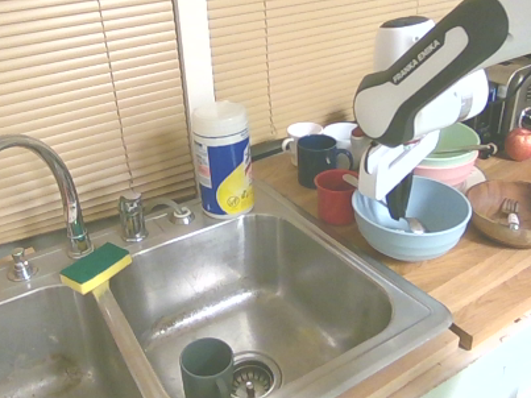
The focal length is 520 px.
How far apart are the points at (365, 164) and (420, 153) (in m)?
0.139
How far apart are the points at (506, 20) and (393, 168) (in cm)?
34.5
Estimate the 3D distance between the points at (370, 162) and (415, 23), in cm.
20.6
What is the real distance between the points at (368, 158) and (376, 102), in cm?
14.4
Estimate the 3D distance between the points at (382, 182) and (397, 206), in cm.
10.7
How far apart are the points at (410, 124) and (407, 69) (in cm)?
7.6
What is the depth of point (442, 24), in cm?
53.4
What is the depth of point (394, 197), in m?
0.855
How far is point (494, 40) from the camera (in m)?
0.492
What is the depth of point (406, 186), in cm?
87.4
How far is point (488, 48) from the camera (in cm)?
49.8
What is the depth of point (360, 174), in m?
0.789
